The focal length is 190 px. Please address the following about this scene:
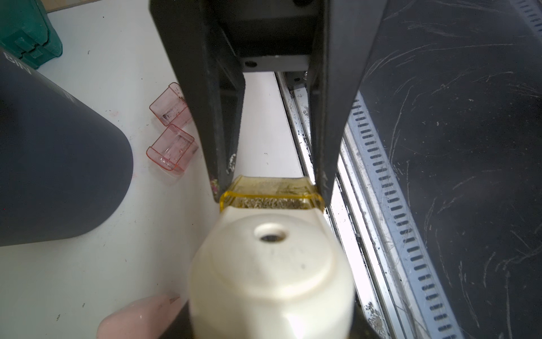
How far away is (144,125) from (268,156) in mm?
230

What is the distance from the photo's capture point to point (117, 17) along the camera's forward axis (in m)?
0.407

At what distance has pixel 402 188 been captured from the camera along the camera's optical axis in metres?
0.285

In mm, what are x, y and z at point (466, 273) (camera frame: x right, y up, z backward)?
(262, -131, -252)

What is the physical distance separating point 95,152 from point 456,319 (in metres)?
0.505

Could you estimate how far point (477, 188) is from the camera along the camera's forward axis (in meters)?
0.279

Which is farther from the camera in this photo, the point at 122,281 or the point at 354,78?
the point at 122,281

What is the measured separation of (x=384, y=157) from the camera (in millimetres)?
299

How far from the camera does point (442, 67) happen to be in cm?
33.4

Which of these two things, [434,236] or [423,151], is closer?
[434,236]

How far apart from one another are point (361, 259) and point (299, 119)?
0.221 meters

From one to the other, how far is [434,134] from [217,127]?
0.361 meters

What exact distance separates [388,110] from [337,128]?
305 mm

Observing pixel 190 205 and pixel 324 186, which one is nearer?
pixel 324 186

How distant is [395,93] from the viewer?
12.83 inches

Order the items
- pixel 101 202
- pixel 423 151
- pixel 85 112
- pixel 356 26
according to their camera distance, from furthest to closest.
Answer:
pixel 423 151, pixel 101 202, pixel 85 112, pixel 356 26

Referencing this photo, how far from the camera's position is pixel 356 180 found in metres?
0.293

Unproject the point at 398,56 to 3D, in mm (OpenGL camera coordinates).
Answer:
(234, 193, -345)

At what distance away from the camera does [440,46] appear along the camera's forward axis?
13.59 inches

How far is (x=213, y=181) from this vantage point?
98 mm

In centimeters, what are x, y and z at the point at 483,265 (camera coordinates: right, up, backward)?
(28.6, -12.1, -25.3)

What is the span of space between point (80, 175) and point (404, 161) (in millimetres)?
445

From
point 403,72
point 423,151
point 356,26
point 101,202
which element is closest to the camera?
point 356,26
